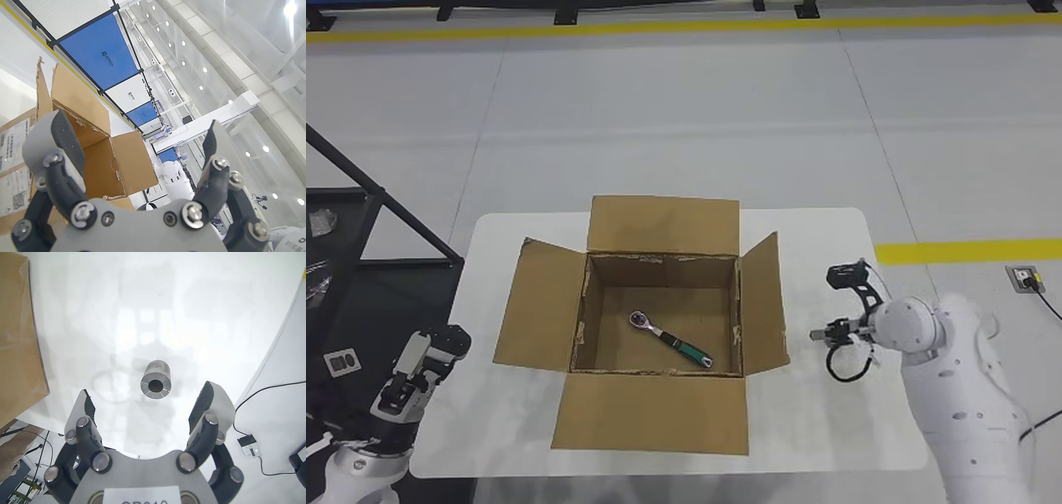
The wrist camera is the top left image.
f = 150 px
**Question:** Calculate the distance from the spot at pixel (118, 20) to the spot at pixel (164, 101). Report lengths in meters.
**Answer:** 4.9m

**Question:** What is the distance between the camera and the spot at pixel (80, 46)? Report lengths in meters.
**Answer:** 2.2m

**Question:** Less than 5m from the camera: is that where the spot at pixel (164, 101) is?
**Answer:** nope

**Question:** Out of the spot at pixel (134, 95) and the spot at pixel (0, 112), which one is the farther away?
**Answer:** the spot at pixel (134, 95)

**Question:** Let me know the depth of the spot at pixel (50, 41). Report lengths in meters.
**Answer:** 1.9m

**Question:** Which one's further back, the spot at pixel (68, 19) or the spot at pixel (118, 20)?
**Answer:** the spot at pixel (118, 20)

**Question:** Distance from the spot at pixel (68, 19) to the spot at pixel (0, 112)? Report lengths in meters.
**Answer:** 2.1m

